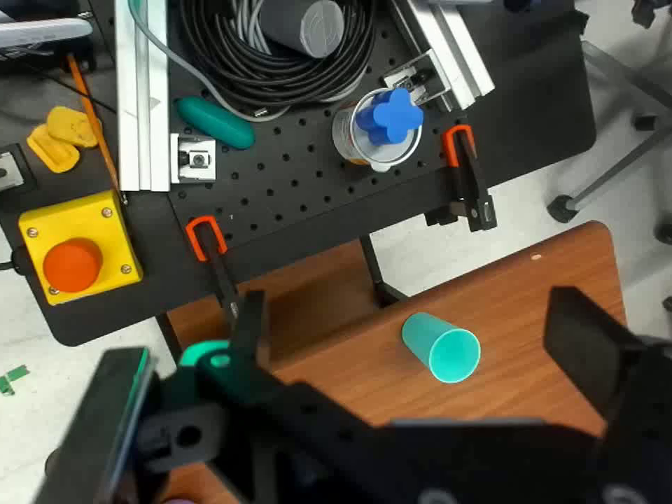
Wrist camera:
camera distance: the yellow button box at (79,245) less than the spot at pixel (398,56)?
yes
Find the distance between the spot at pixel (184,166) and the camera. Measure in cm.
About 46.9 cm.
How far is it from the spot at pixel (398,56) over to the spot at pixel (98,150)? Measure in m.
Straight line: 0.299 m.
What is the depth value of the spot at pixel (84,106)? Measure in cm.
About 43.8 cm.
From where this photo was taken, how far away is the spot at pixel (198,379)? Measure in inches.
About 4.4 in from the camera.
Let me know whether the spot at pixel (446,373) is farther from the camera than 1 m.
no
